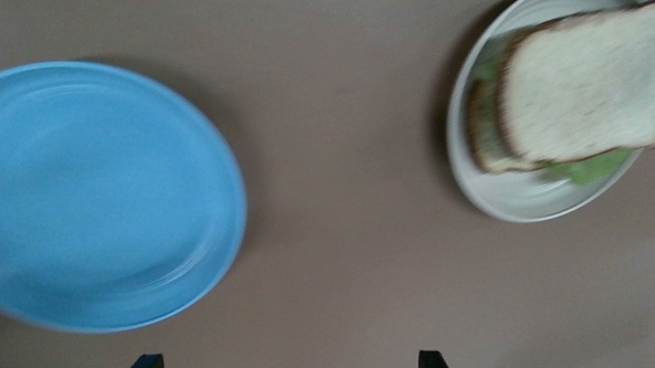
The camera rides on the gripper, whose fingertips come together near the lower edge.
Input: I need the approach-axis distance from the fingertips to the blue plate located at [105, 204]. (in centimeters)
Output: Approximately 14.5 cm.
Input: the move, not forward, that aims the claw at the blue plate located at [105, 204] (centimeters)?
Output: 14.5 cm to the left, then 4.5 cm up.
